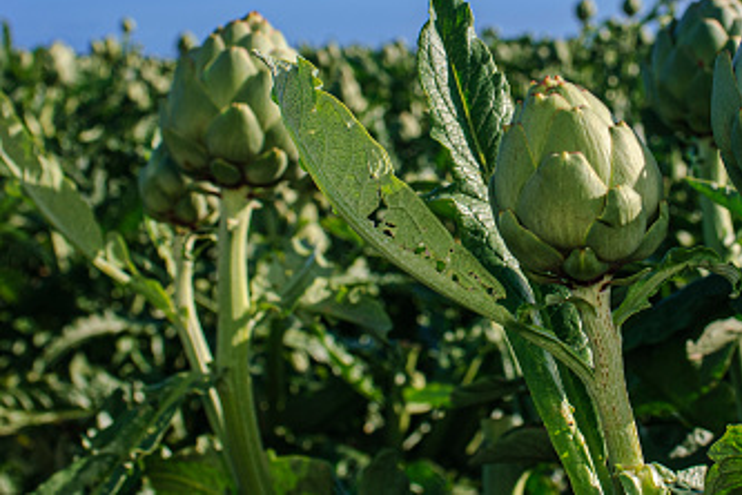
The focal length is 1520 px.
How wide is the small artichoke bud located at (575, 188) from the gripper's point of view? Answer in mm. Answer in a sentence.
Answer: The width across the small artichoke bud located at (575, 188) works out to 62 mm.
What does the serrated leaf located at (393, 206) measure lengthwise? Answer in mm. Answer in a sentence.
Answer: The longest measurement of the serrated leaf located at (393, 206) is around 165 mm.
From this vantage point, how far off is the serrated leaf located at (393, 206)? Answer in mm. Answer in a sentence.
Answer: The serrated leaf located at (393, 206) lies at roughly 563 mm from the camera.
